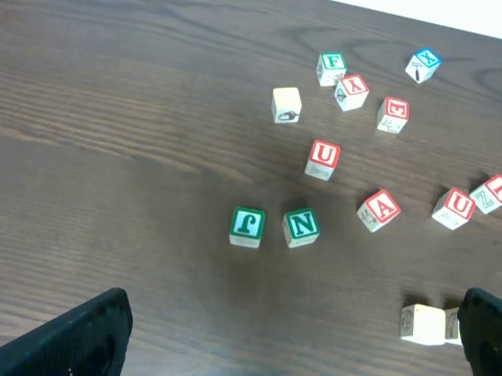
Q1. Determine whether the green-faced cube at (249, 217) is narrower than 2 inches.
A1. yep

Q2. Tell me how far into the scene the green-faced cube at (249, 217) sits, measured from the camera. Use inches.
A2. 13.1

